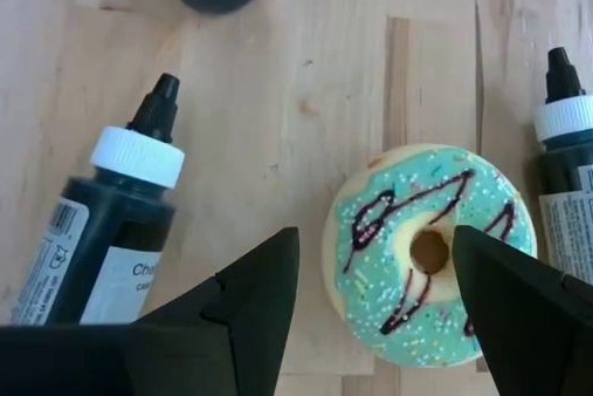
Looking through the gripper camera, what's the vertical distance between the gripper's aim line and the green-iced donut at column 427, row 255 (centimetres)? 2.3 cm down relative to the gripper axis.
what's the forward distance to the green-iced donut at column 427, row 255 from the fingertips along the tool axis
Answer in centimetres. Something like 3.3 cm.
Please report the left/right offset of the green-iced donut at column 427, row 255 from the gripper. Answer in centimetres. It's 2.0 cm right.
